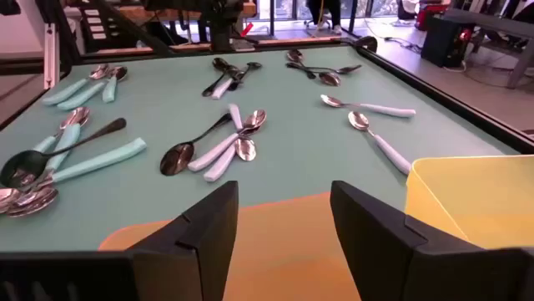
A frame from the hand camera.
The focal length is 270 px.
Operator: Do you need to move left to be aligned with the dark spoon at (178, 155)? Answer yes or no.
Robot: yes
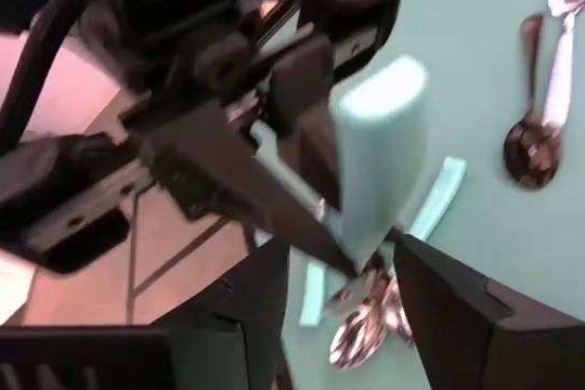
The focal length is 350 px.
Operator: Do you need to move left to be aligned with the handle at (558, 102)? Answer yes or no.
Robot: no
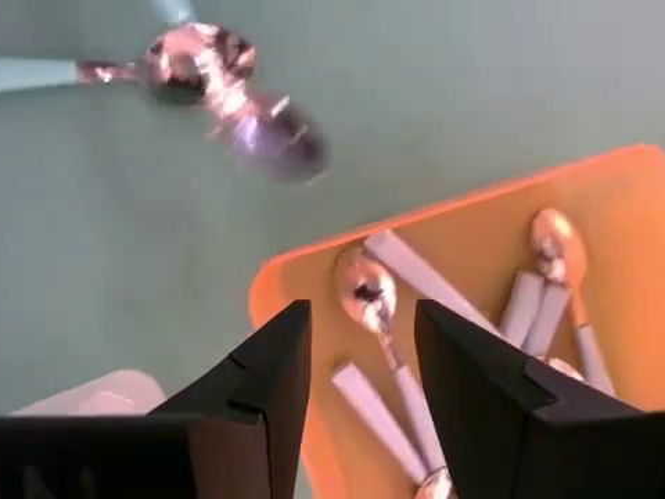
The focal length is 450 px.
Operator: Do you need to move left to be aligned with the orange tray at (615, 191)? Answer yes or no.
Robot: no
